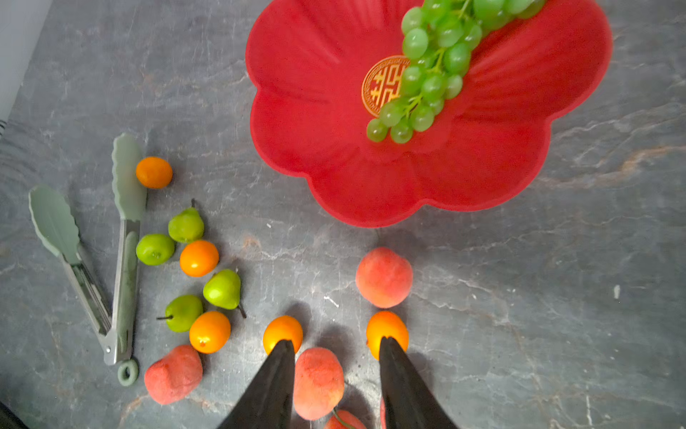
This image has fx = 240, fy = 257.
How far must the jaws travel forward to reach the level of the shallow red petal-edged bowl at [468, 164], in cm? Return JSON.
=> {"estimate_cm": 11.5}
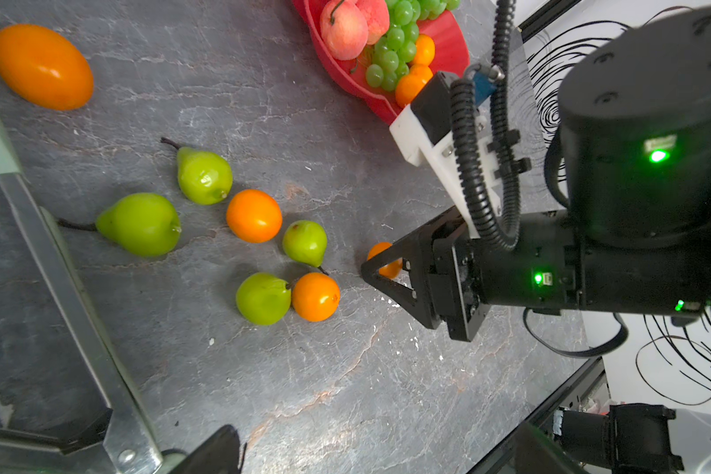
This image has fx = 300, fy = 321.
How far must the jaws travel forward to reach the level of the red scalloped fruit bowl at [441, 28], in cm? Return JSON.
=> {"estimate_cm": 37.8}
